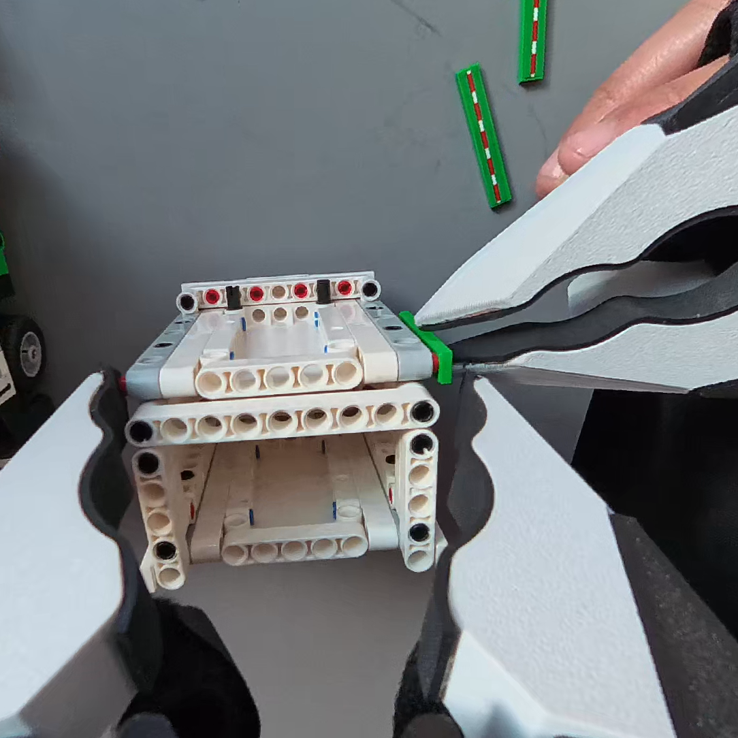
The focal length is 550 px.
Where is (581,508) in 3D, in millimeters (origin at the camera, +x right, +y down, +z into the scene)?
(34, 24, 94)

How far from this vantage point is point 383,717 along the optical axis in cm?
30.1

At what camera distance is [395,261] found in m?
0.232

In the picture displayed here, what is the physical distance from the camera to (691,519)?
264 mm

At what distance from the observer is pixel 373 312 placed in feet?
0.578

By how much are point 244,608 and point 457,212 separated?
0.212 m

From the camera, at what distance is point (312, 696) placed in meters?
0.289

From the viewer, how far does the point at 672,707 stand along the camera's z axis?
0.208ft

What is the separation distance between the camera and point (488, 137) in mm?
222

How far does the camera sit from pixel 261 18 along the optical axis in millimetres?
202

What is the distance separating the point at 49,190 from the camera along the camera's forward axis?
8.00 inches

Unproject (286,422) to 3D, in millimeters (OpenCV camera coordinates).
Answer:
(-20, 13, 125)

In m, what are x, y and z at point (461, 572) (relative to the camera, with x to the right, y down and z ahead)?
(0.013, 0.029, 0.077)
